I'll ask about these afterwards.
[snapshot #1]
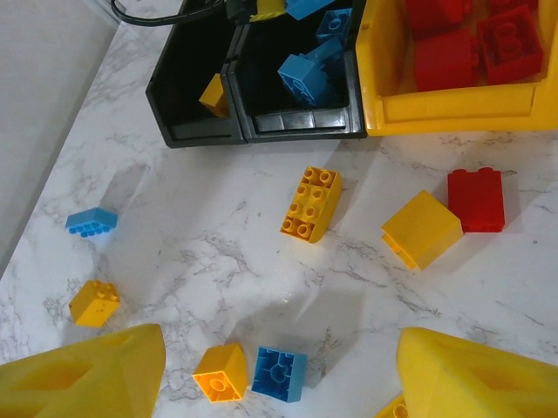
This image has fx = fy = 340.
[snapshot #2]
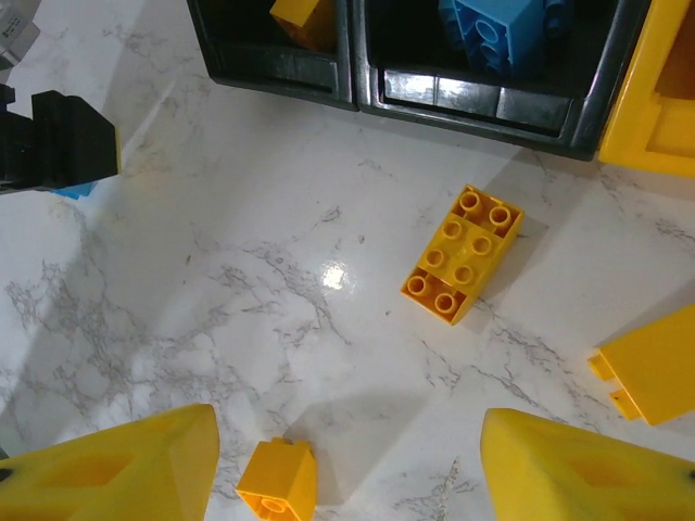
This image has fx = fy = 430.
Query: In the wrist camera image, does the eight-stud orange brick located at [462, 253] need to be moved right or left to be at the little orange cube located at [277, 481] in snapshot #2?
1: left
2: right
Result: 1
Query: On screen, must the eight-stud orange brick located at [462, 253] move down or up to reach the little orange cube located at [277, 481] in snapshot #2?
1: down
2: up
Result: 1
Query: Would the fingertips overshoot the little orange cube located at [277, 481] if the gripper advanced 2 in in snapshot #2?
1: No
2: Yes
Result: 1
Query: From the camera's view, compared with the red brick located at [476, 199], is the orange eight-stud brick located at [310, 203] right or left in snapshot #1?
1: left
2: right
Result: 1
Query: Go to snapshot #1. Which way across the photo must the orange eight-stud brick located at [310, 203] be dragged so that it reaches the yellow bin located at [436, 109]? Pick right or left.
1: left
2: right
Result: 2
